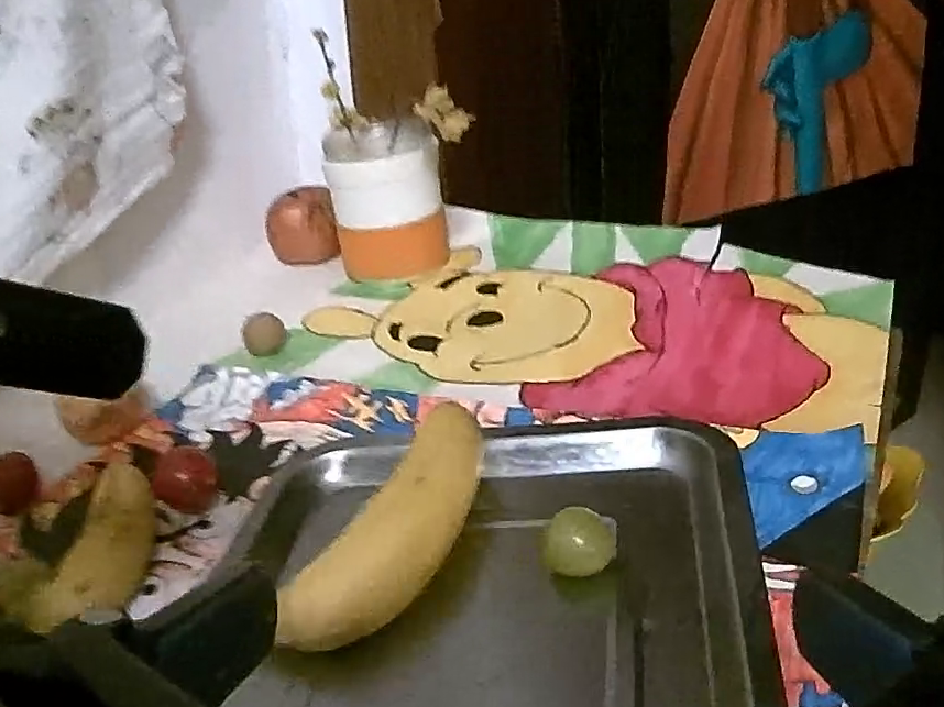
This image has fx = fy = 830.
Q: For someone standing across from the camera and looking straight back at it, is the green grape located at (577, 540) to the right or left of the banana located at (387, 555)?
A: left
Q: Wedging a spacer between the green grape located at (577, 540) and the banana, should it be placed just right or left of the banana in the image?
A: right
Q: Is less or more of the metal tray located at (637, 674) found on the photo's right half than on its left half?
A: more
